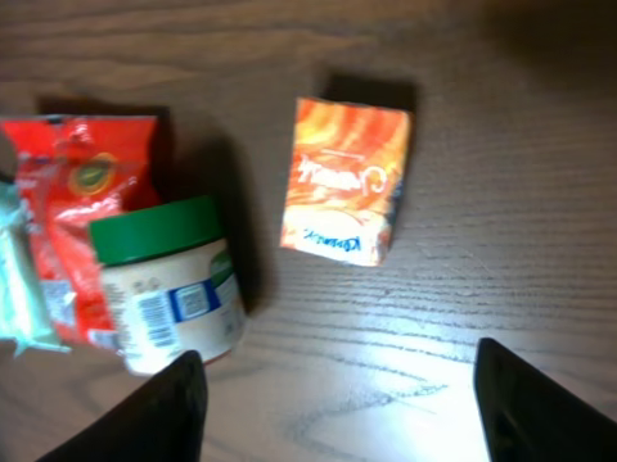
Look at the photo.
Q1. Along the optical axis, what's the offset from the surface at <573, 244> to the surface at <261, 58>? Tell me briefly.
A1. The surface at <261, 58> is farther by 40mm.

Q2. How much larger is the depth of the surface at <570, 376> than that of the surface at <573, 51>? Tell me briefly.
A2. 27mm.

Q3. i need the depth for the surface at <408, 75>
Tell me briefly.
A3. That's 196mm.

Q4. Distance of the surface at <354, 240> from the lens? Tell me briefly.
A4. 192mm or so.

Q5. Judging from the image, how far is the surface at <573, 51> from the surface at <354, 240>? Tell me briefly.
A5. Around 123mm.

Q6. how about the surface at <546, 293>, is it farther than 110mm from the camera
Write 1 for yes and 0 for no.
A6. 1

